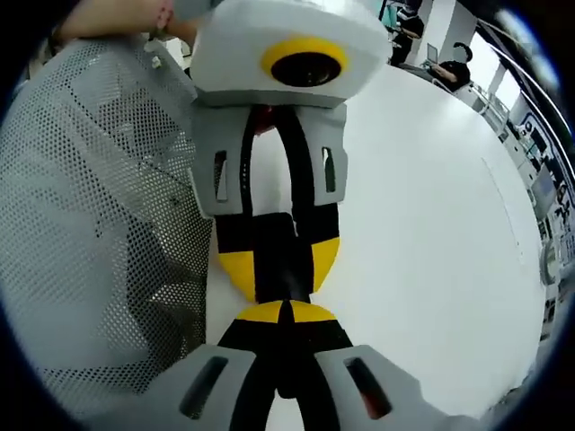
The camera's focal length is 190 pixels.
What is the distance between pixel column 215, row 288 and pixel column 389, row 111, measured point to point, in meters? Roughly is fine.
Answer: Close to 0.38 meters.
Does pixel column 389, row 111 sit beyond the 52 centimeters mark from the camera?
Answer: No
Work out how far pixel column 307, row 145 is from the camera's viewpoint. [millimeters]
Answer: The depth is 92 millimeters.
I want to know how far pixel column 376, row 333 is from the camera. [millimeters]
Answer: Pixel column 376, row 333 sits about 125 millimeters away.
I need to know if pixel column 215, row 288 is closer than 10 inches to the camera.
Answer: Yes
